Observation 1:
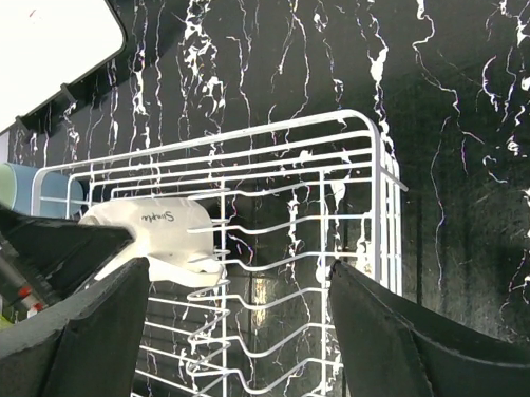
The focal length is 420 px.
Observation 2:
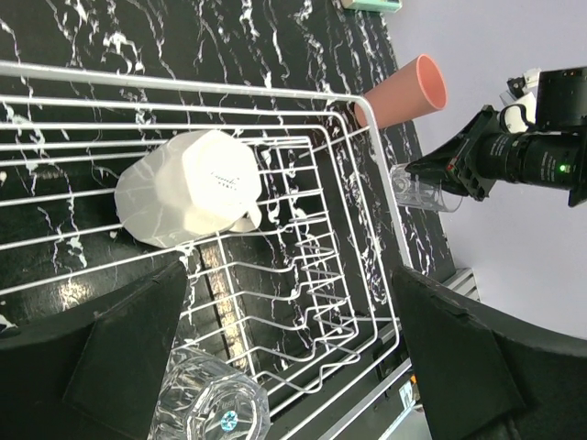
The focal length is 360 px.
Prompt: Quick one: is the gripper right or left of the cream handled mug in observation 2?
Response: Right

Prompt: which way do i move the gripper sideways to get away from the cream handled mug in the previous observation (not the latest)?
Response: Right

